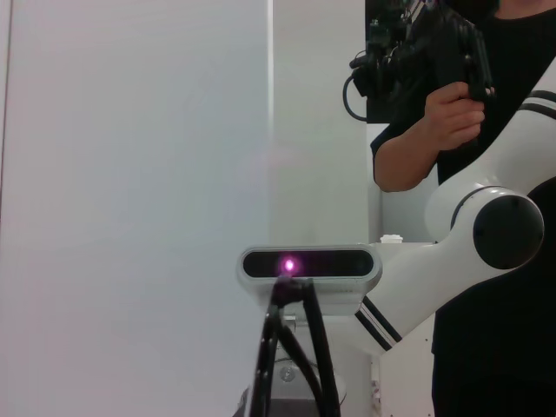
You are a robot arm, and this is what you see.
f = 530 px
<question>Depth to point (220,393), please.
1: 409 mm
2: 755 mm</question>
<answer>2</answer>
<question>How far away from the viewer does point (26,401) sit?
1: 1308 mm
2: 747 mm</question>
<answer>2</answer>
<question>For this image, determine the depth of point (110,292).
1: 769 mm
2: 1762 mm
3: 508 mm
4: 1164 mm</question>
<answer>1</answer>
<question>Does point (363,380) appear deeper in the image than point (188,218)?
1: No
2: Yes</question>
<answer>2</answer>
<question>What distance is point (163,26) from the camera at?
1: 218 mm
2: 820 mm
3: 1591 mm
4: 423 mm</question>
<answer>2</answer>
